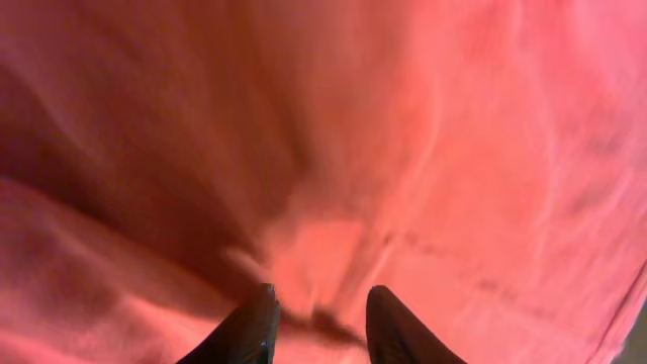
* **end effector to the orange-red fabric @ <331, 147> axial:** 4.1 centimeters
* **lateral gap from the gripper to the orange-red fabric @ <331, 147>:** 0.4 centimeters right
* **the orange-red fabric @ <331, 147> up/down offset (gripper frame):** 3.3 centimeters up
